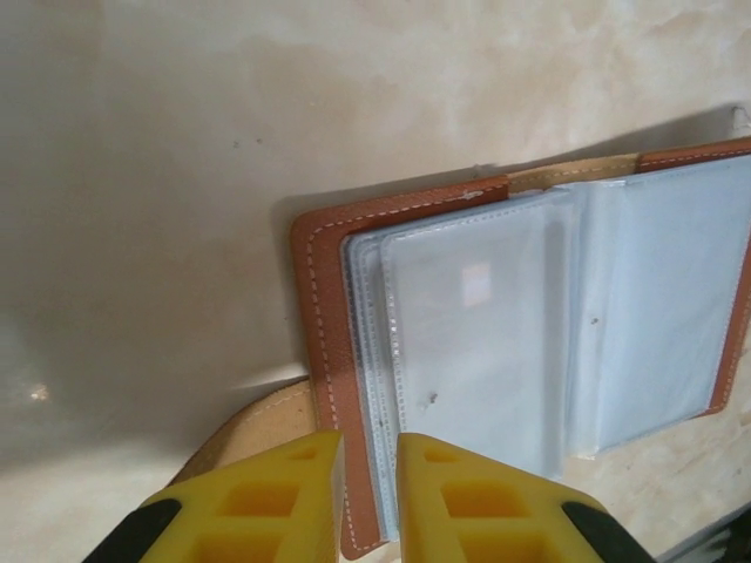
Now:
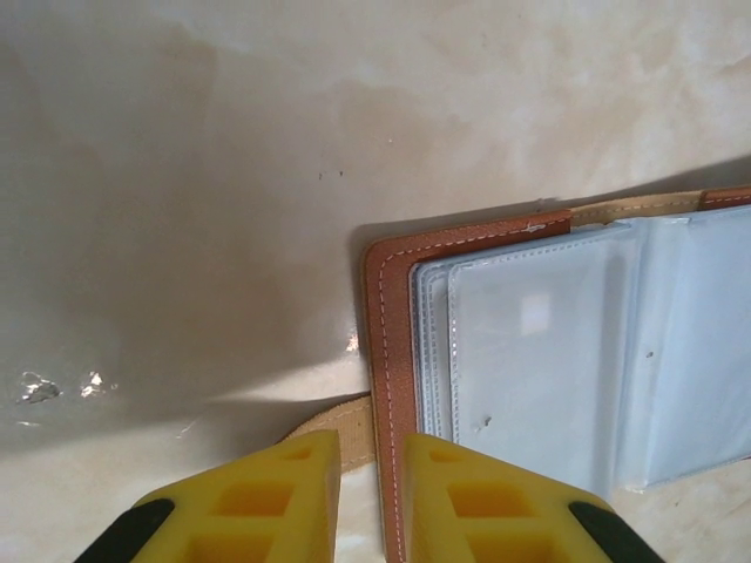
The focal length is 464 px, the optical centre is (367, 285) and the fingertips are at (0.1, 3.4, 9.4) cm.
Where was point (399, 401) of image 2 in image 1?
[340, 383]
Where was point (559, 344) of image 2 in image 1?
[502, 314]
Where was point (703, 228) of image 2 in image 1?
[640, 190]
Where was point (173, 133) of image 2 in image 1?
[58, 97]
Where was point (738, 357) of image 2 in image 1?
[680, 319]
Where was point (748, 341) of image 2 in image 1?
[688, 303]
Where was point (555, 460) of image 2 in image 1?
[505, 433]
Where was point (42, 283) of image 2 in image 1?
out of view
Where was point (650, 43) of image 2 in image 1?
[579, 2]
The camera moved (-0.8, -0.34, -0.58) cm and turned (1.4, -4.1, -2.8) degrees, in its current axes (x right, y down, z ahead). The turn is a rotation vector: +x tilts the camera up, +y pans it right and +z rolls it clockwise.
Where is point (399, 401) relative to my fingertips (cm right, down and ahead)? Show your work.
In image 1: (340, 383)
Lens distortion: small
With the camera's turn undone = (340, 383) rotated by (-1.4, 4.1, 2.8) degrees = (368, 394)
Parallax in x = 368 - 399 = -31 px
Pixels from centre = 368 - 367 = 1 px
Depth = (focal length * move right - pixels from centre * move ahead) / parallax = (464 * (-0.8) - 1 * (-0.58)) / (-31) = (-371.2 - (-0.58)) / (-31) = -370.62 / (-31) = 12.0 cm
Right of the camera = (x - centre x) * depth / focal length = (399 - 367) * 12.0 / 464 = 0.8 cm
Down from the camera = (y - centre y) * depth / focal length = (401 - 285) * 12.0 / 464 = 3.0 cm
Offset = (right, down, depth) - fingertips = (0.8, 3.0, 12.0) - (0.1, 3.4, 9.4) = (0.7, -0.4, 2.6) cm
Between the fingers? no
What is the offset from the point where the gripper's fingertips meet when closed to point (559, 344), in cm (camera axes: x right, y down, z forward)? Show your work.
In image 1: (502, 314)
Lens distortion: small
With the camera's turn undone = (502, 314) rotated by (-1.4, 4.1, 2.8) degrees = (537, 334)
Parallax in x = 537 - 559 = -22 px
Pixels from centre = 537 - 367 = 170 px
Depth = (focal length * move right - pixels from centre * move ahead) / parallax = (464 * (-0.8) - 170 * (-0.58)) / (-22) = (-371.2 - (-98.6)) / (-22) = -272.6 / (-22) = 12.4 cm
Right of the camera = (x - centre x) * depth / focal length = (559 - 367) * 12.4 / 464 = 5.1 cm
Down from the camera = (y - centre y) * depth / focal length = (344 - 285) * 12.4 / 464 = 1.6 cm
Offset = (right, down, depth) - fingertips = (5.1, 1.6, 12.4) - (0.1, 3.4, 9.4) = (5.0, -1.8, 3.0) cm
Between the fingers? no
